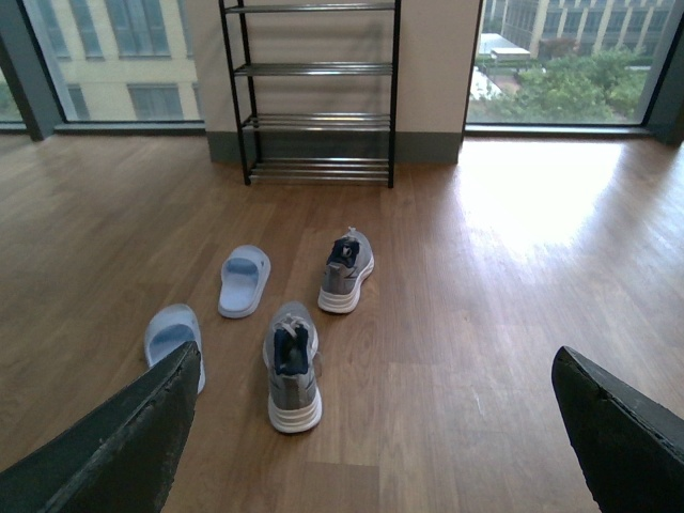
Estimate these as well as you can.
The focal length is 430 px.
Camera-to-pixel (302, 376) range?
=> 0.67 meters
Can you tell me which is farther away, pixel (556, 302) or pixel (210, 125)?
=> pixel (210, 125)
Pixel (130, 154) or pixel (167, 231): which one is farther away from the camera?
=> pixel (130, 154)
